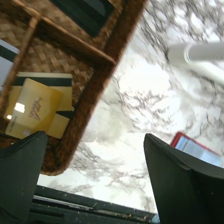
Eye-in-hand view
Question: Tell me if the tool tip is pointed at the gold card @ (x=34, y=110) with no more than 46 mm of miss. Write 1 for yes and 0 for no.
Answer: 0

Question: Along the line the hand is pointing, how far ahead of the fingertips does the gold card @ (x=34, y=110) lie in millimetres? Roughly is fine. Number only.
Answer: 88

